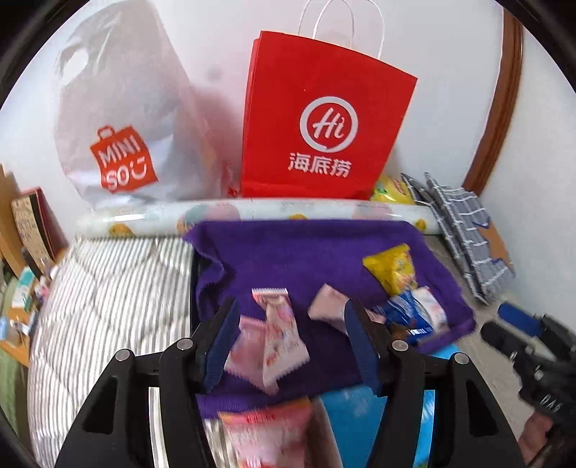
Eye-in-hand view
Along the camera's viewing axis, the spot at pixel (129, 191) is 23.1 centimetres out.
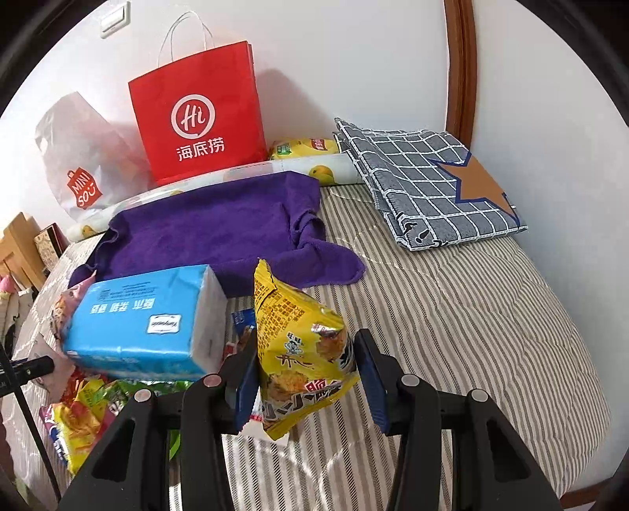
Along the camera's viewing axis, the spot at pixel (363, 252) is 27.3 centimetres out.
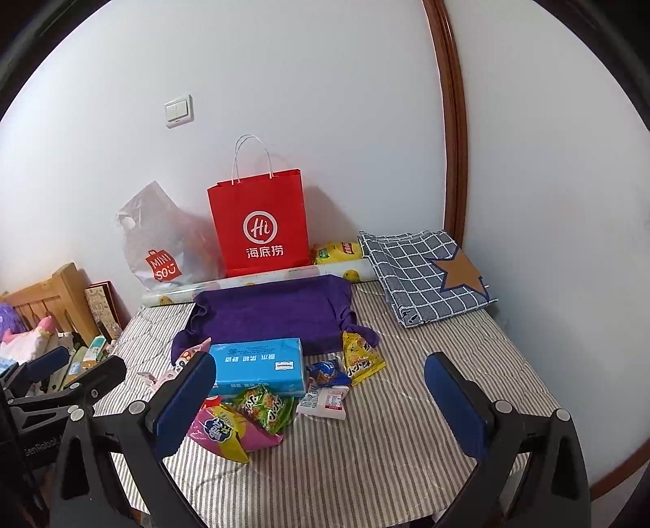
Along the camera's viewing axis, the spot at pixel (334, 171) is 65.2 centimetres out.
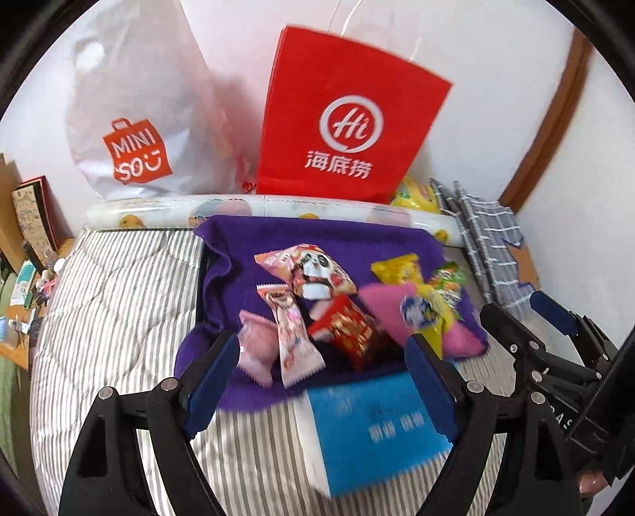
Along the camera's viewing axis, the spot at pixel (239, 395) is 16.4 centimetres out.
